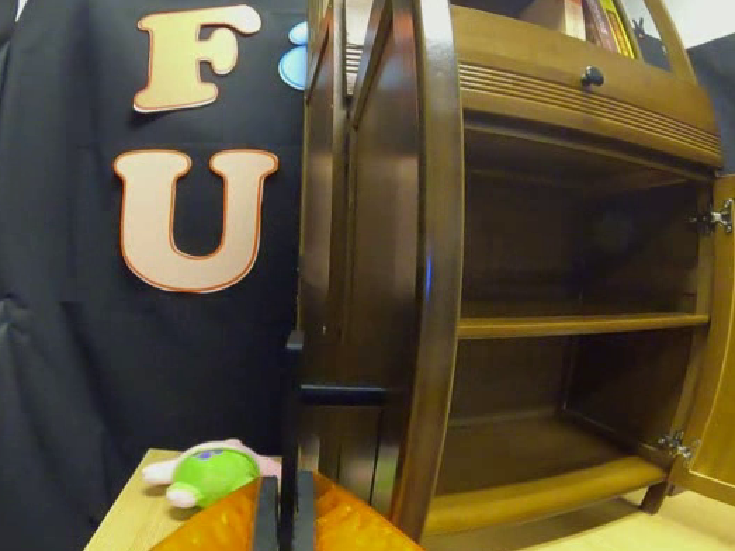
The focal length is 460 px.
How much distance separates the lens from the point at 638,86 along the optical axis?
446 millimetres

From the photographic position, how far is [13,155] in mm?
636

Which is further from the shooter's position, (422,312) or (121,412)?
(121,412)

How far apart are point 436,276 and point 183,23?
961mm

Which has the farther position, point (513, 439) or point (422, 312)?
point (513, 439)

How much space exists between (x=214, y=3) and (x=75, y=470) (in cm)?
121.4

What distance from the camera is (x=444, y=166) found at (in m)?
0.15

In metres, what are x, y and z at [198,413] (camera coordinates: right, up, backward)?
(-0.336, -0.327, -0.834)

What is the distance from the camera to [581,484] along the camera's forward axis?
537 mm

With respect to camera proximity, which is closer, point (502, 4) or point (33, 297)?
point (33, 297)

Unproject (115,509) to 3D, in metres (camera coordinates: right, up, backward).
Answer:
(-0.352, -0.401, -0.502)

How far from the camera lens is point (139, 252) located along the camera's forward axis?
764 mm

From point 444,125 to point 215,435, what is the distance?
88.6 cm

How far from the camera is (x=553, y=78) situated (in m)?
0.41

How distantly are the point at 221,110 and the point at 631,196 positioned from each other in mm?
779

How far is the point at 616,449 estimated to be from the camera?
65.5 cm

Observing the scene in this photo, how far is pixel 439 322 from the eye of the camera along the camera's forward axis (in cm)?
15.2

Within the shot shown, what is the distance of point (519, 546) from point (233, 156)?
0.88 meters

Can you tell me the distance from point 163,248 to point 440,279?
742 millimetres

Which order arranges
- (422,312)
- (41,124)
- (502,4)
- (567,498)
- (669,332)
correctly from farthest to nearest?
(502,4) > (41,124) > (669,332) > (567,498) > (422,312)

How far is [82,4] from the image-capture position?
714mm

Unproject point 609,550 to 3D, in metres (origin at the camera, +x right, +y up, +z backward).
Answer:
(0.371, -0.434, -0.457)

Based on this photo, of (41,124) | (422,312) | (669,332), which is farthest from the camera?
(41,124)
